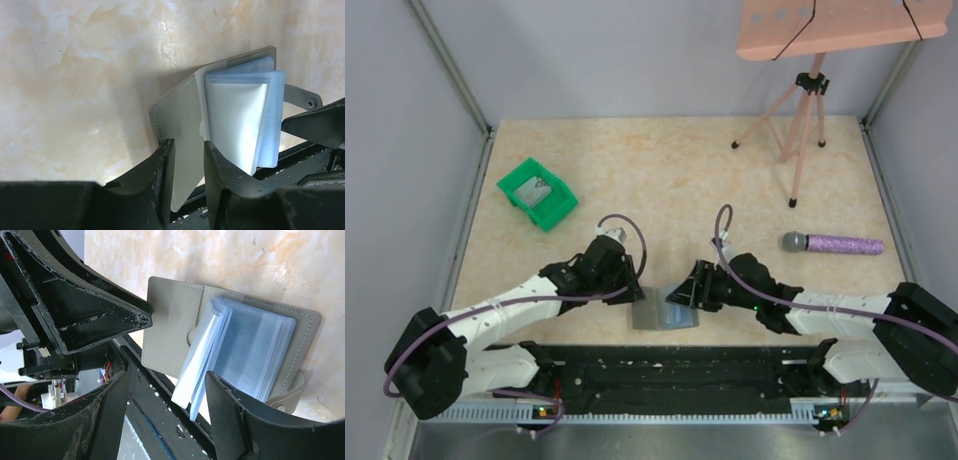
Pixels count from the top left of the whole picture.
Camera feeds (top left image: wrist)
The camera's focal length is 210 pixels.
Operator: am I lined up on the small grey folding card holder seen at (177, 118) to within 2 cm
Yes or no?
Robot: yes
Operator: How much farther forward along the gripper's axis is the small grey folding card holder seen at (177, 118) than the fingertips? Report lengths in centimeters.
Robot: 2.4
